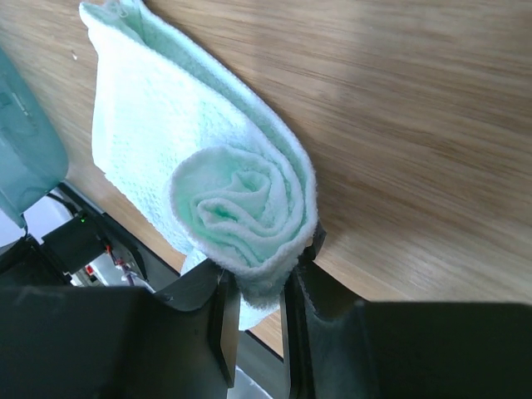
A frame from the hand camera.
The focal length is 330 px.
For the towel at (211, 166), what's the left/right correction for the gripper (mm)?
18 mm left to line up with the towel at (211, 166).
How far away along the pointing direction is the towel at (211, 166) from the gripper fingertips (mm)?
Estimated 7 mm.
